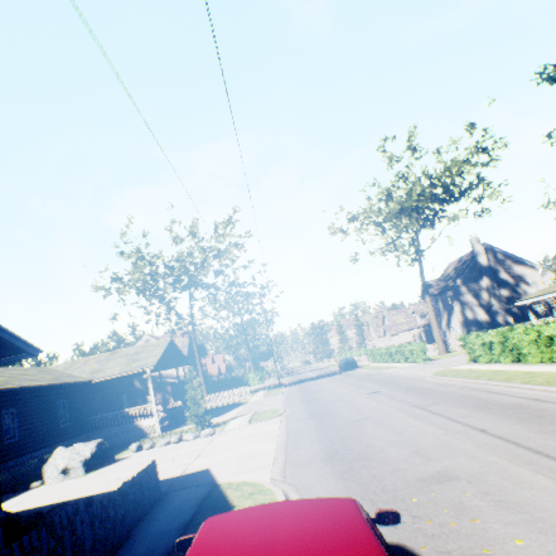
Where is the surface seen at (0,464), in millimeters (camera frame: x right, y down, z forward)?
(-13109, 8843, 17829)

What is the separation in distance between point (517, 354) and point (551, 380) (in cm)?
837

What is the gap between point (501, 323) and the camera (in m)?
48.6

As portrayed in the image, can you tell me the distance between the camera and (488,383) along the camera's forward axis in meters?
17.6

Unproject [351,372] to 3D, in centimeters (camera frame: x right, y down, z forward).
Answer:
(812, 1092, 4611)

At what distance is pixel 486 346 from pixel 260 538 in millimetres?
24531

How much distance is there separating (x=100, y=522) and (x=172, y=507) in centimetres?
239

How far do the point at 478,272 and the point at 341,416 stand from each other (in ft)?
131

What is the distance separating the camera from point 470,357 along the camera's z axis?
2646 cm

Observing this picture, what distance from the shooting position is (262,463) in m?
11.9

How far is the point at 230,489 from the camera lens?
9.61 m

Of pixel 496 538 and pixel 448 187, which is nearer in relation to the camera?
pixel 496 538

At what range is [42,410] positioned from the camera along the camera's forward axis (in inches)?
864

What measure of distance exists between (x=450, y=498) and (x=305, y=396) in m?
23.4

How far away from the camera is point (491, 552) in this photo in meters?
5.02

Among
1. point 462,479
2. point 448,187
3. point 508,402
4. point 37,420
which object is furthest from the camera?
point 448,187

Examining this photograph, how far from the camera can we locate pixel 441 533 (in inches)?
225

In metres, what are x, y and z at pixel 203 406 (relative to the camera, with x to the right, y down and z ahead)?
(-4.47, 7.68, 23.31)

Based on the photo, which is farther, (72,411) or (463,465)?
(72,411)

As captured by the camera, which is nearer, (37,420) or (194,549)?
(194,549)

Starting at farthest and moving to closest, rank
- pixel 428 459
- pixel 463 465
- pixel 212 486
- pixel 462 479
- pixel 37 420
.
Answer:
pixel 37 420, pixel 212 486, pixel 428 459, pixel 463 465, pixel 462 479

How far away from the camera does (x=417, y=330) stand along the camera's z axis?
68.9 m

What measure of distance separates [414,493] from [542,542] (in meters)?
2.56
